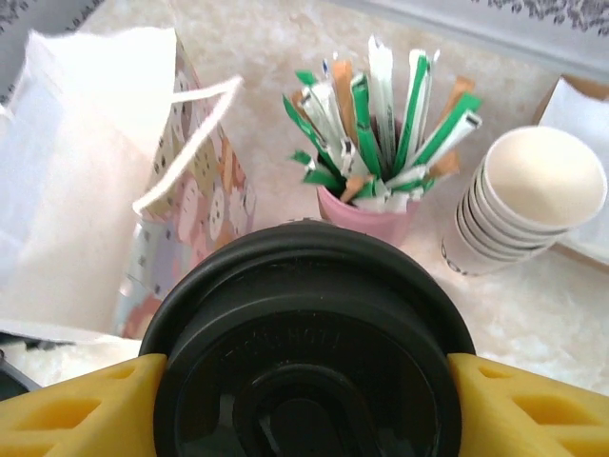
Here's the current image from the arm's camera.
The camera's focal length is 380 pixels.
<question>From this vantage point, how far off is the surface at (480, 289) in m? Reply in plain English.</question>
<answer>Depth: 0.440 metres.</answer>
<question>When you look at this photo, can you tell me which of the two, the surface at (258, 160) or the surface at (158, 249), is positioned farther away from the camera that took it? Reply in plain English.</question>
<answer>The surface at (258, 160) lies farther out.</answer>
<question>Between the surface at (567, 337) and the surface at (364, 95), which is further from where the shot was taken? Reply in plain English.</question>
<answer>The surface at (567, 337) is further.</answer>
